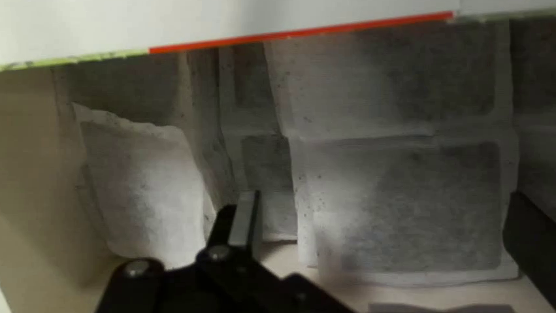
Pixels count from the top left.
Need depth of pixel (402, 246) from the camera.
7.3 in.

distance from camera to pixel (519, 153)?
6.7 in.

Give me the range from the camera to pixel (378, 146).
6.7 in.

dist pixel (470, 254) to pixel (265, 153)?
3.5 in.

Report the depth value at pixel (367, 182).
7.0 in.

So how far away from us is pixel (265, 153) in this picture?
7.7 in.

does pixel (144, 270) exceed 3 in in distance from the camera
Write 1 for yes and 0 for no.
1

